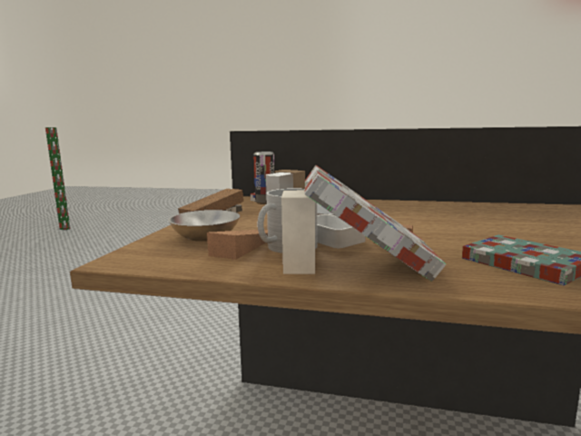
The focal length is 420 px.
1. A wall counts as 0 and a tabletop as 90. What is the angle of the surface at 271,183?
0°.
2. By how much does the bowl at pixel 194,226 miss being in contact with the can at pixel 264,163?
263 millimetres.
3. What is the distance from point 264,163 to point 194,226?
401 millimetres.
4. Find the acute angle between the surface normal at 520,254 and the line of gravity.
1°.
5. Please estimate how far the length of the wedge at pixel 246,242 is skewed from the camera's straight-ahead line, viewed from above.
24°.
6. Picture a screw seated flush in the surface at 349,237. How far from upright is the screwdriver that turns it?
90°.
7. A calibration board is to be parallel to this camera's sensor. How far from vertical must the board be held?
13°.
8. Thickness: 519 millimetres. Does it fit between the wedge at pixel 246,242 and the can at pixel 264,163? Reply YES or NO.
NO.
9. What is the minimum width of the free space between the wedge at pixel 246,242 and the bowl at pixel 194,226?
14 millimetres.
